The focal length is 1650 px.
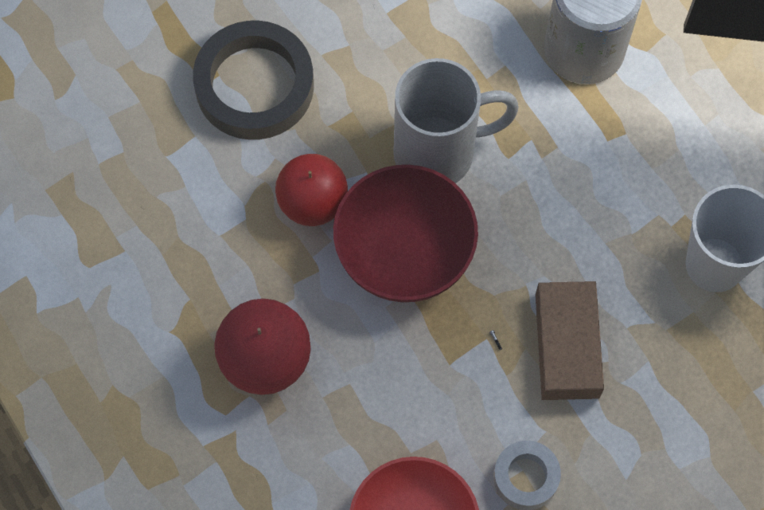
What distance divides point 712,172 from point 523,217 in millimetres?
174

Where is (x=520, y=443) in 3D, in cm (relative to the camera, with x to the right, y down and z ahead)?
(11.4, 15.5, 135.3)

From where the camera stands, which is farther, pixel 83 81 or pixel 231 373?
pixel 83 81

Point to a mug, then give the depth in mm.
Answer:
(442, 109), 1454 mm

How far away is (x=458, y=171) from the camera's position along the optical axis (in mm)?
1431

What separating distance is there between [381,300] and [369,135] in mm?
155

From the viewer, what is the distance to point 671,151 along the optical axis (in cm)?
146.5

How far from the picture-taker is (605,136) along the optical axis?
57.88 inches

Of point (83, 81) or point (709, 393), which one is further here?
point (83, 81)

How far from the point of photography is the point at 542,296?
1.384 m

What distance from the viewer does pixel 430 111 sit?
1.459m

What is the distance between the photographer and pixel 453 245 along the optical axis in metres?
1.420

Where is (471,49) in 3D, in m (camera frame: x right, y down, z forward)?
(0.082, -0.187, 1.500)

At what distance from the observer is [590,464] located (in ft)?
4.485

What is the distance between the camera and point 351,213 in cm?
141.3

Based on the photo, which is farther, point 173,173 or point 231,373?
point 173,173

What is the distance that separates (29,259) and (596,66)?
0.523 m

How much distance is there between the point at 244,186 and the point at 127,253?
118 mm

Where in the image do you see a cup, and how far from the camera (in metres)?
[726, 237], 1.426 metres
